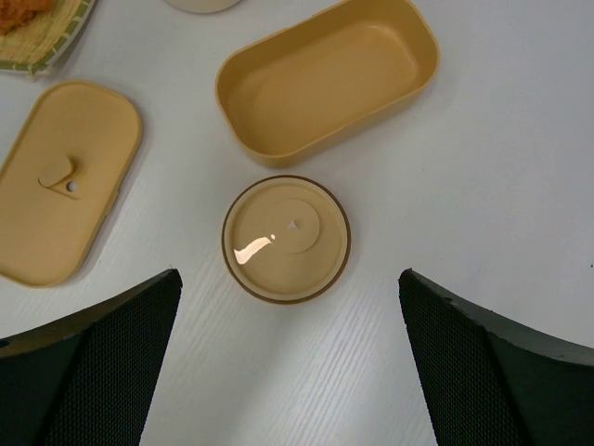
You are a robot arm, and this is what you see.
Comparing point <94, 405> with the lunch box at <325, 84>, the nearer to the camera is point <94, 405>.
The distance from the round tan lid at <286, 239> to the lunch box at <325, 84> is 15 cm.
The distance between the camera and the round tan lid at <286, 239> comes out to 31 cm.
As the crow flies, point <94, 405> to point <212, 366> is 24 cm.
Point <567, 161> is at a depth of 33 cm.
